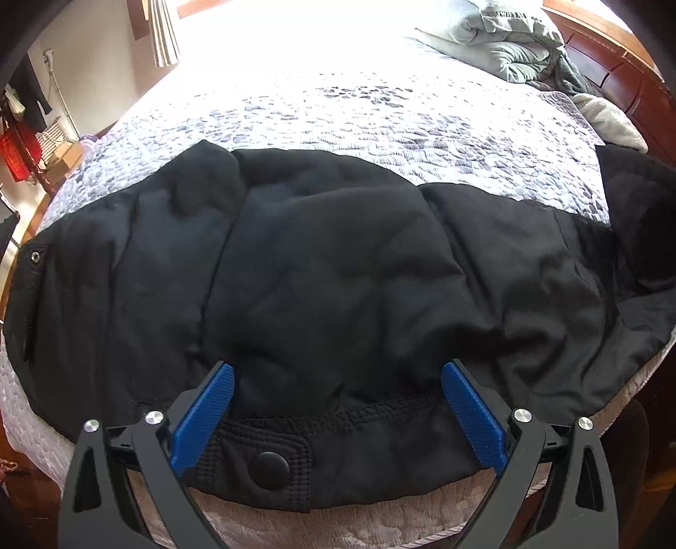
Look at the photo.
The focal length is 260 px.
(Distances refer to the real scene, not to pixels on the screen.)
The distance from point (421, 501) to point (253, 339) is five inches.
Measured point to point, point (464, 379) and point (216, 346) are four inches apart.
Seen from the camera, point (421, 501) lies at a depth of four inches.
